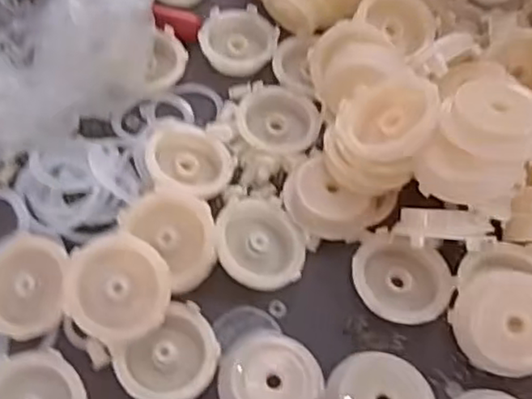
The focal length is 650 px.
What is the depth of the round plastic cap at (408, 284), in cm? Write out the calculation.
Edges: (351, 279), (453, 280)
Physical size ~ 5.8 cm
Apparent size = sqrt((453 - 351)**2 + (280 - 279)**2) = 102 px
Depth = focal length * physical size / apparent size = 650 * 5.8 / 102 = 37.0 cm
